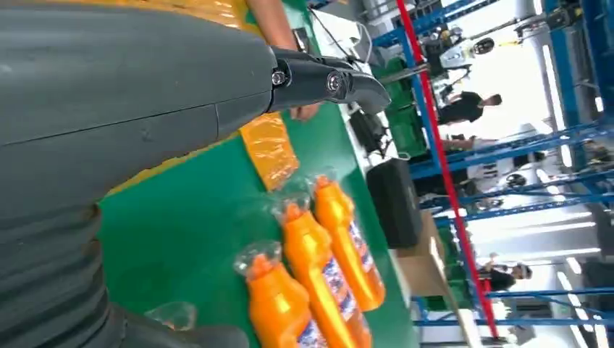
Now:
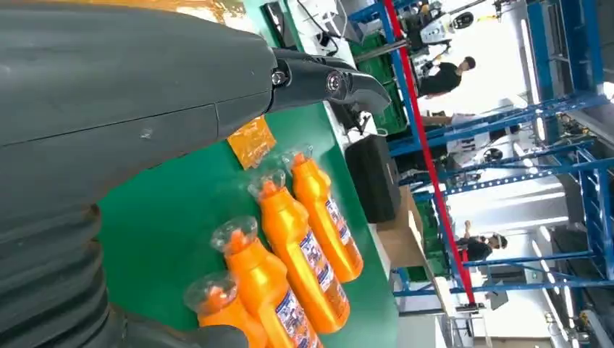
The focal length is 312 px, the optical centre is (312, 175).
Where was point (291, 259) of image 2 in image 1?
[313, 286]
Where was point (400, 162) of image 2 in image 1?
[419, 185]
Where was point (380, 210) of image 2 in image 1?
[400, 234]
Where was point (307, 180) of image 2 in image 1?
[330, 204]
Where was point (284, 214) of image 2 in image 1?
[307, 238]
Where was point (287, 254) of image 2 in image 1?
[309, 280]
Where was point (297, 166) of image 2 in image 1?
[321, 189]
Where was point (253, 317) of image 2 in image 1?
[273, 347]
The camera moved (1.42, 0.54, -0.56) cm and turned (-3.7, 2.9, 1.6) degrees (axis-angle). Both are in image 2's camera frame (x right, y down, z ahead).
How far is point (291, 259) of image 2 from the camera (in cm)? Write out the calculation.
Same point in image 1: (313, 286)
Lens distortion: small
Without the rotation = (313, 286) rotated by (3.7, -2.9, -1.6) degrees = (300, 264)
Shift in x = 300 - 291 = 9 px, too small to triangulate
Estimated depth: about 47.5 cm
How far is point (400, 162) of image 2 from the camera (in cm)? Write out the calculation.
Same point in image 1: (419, 185)
Lens distortion: small
Without the rotation = (419, 185) rotated by (3.7, -2.9, -1.6) degrees = (402, 162)
Shift in x = 402 - 400 = 2 px, too small to triangulate
Estimated depth: about 272.3 cm
